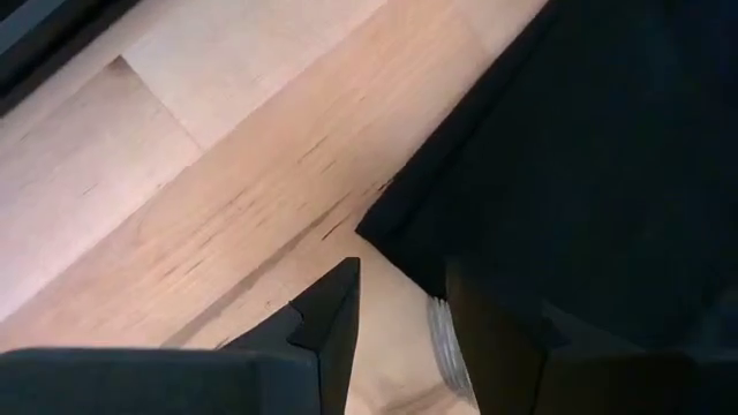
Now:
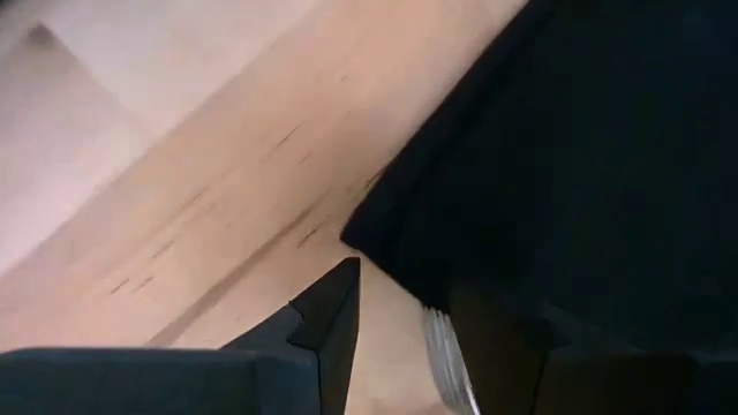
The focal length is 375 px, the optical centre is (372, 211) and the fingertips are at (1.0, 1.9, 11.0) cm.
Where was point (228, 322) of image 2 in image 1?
[260, 306]
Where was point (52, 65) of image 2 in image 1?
[125, 88]
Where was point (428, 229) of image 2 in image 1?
[432, 226]
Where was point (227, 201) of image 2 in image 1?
[262, 201]
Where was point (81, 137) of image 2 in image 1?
[144, 146]
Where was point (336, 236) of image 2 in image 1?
[354, 231]
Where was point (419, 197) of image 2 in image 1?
[425, 199]
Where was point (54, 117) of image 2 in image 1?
[124, 129]
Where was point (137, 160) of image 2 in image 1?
[189, 165]
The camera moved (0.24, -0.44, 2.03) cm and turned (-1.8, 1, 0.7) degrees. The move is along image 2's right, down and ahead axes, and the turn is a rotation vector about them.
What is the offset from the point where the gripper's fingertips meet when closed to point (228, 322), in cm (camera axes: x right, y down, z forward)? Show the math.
Match in image 1: (260, 306)
Lens distortion: small
Corrected for the turn = (260, 306) rotated by (1.8, -1, -0.7) degrees = (255, 295)
Shift in x = 255 − 228 = 27 px
Pixels from centre = 255 − 372 = -117 px
Depth = (focal length × move right − pixels from centre × move ahead) / shift = (375 × 0.24 − (-117) × 2.03) / 27 = (90 − (-237.51)) / 27 = 327.51 / 27 = 12.1 cm
Right of the camera = (x − centre x) × depth / focal length = (228 − 372) × 12.1 / 375 = -4.6 cm
Down from the camera = (y − centre y) × depth / focal length = (322 − 211) × 12.1 / 375 = 3.6 cm
Offset = (right, down, depth) − fingertips = (-4.6, 3.6, 12.1) − (1.0, 1.9, 11.0) = (-5.6, 1.7, 1.1) cm
Would closing now pinch that exact spot? no
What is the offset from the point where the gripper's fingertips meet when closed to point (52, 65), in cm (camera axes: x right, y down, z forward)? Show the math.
Match in image 1: (125, 88)
Lens distortion: small
Corrected for the turn = (125, 88) rotated by (1.8, -1, -0.7) degrees = (111, 76)
Shift in x = 111 − 52 = 59 px
Pixels from centre = 111 − 372 = -261 px
Depth = (focal length × move right − pixels from centre × move ahead) / shift = (375 × 0.24 − (-261) × 2.03) / 59 = (90 − (-529.83)) / 59 = 619.83 / 59 = 10.5 cm
Right of the camera ≈ -9.1 cm
Down from the camera ≈ -4.2 cm
Offset = (right, down, depth) − fingertips = (-9.1, -4.2, 10.5) − (1.0, 1.9, 11.0) = (-10.1, -6.1, -0.5) cm
Would closing now pinch that exact spot? no
